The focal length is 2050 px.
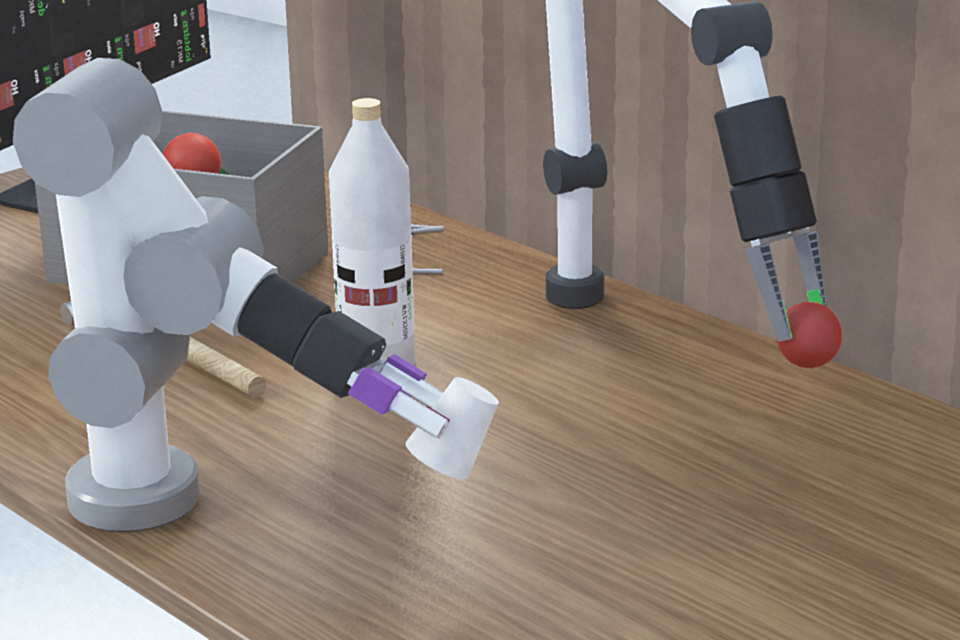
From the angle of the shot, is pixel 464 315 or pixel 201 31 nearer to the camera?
pixel 464 315

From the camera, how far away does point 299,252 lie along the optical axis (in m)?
2.574

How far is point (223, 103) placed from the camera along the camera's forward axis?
5.944 metres

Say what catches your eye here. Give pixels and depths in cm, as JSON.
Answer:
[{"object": "bottle", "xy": [373, 232], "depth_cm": 224.1}]

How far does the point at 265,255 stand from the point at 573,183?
1.257ft

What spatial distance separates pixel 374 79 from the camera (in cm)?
313.2

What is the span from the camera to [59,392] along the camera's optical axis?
1970mm

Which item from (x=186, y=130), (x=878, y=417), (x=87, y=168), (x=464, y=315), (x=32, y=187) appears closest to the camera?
(x=87, y=168)

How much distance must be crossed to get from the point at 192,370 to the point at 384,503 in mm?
392

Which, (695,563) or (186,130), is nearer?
(695,563)

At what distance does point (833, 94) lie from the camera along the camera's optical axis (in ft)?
8.159

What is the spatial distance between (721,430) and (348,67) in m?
1.201

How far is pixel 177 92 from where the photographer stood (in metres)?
6.046

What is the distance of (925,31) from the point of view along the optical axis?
2.361m

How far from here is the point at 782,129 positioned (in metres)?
1.951

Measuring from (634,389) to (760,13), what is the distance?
49.6 cm

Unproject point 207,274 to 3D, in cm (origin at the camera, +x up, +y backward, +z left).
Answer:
(4.2, -190.6, 25.3)

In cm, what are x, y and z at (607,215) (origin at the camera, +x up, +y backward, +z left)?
(14.5, -284.2, -17.7)
